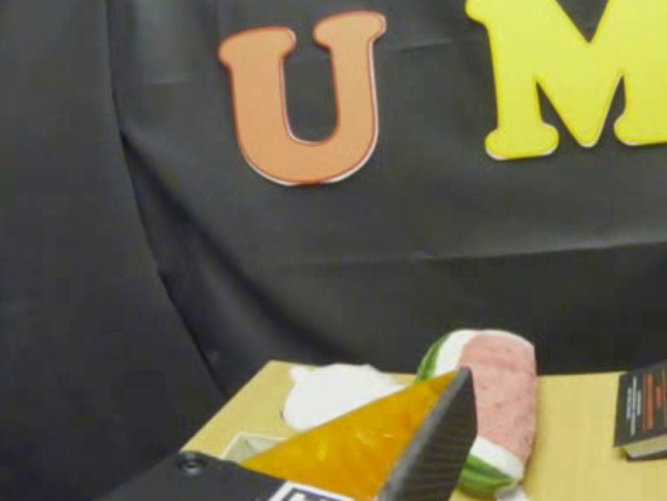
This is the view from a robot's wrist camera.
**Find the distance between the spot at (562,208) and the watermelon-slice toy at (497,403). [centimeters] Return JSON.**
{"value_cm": 38.6}

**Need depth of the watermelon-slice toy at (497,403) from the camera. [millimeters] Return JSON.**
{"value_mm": 606}

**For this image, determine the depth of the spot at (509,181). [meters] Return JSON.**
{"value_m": 0.823}

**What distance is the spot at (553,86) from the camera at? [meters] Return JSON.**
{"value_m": 0.737}

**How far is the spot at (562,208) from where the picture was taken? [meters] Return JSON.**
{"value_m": 0.798}

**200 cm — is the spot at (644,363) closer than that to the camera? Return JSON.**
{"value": true}

